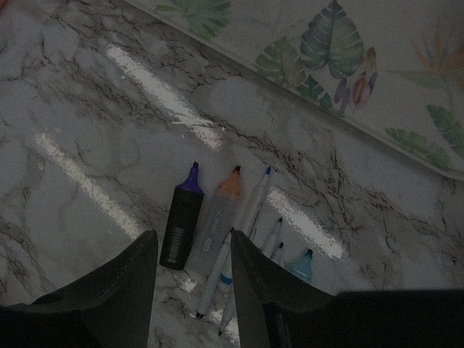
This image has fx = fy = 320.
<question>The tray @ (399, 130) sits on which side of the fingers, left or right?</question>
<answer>right</answer>
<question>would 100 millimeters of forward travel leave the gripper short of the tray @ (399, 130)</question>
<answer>Yep</answer>
